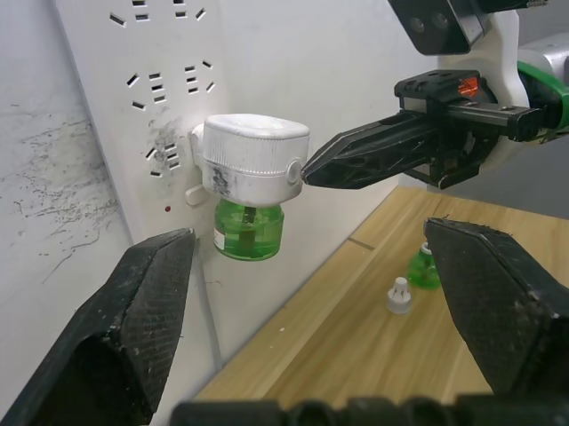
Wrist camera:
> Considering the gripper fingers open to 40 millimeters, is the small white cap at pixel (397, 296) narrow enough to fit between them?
yes
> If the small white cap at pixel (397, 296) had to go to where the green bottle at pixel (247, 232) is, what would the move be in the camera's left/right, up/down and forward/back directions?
left by 151 millimeters, up by 88 millimeters, back by 210 millimeters
